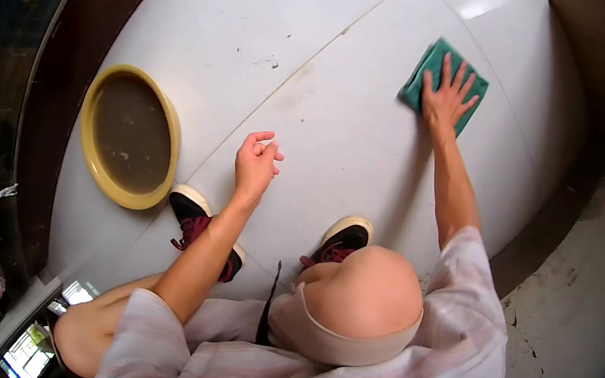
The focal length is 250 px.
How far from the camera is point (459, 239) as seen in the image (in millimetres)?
323

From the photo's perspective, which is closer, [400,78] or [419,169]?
[400,78]

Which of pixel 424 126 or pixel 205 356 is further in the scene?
pixel 424 126

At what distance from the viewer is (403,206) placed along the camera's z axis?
57.3 cm

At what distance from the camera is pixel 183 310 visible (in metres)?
0.306

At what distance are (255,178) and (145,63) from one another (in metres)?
0.455

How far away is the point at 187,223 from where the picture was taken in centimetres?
56.6

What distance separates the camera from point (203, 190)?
0.592 metres

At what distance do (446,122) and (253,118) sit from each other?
0.414 meters

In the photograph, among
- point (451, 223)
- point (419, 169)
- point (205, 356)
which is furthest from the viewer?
point (419, 169)

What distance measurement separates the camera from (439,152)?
43.0cm

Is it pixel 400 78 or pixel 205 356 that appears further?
pixel 400 78

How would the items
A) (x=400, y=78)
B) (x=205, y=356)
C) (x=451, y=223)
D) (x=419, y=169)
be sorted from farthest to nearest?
1. (x=419, y=169)
2. (x=400, y=78)
3. (x=451, y=223)
4. (x=205, y=356)

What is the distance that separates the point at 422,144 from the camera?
51.4 cm

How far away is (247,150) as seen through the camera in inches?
16.05

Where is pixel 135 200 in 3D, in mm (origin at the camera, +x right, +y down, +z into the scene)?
(-411, 40, 515)

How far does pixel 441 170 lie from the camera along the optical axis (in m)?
0.418

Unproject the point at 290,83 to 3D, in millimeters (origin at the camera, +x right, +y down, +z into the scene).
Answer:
(-24, -221, 489)

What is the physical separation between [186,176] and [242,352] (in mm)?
456

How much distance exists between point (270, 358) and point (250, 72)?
1.695 feet

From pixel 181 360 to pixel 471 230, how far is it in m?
0.448

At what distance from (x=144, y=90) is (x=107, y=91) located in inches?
5.51

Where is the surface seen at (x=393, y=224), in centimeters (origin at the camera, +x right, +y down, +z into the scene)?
(22.5, 9.2, 58.7)
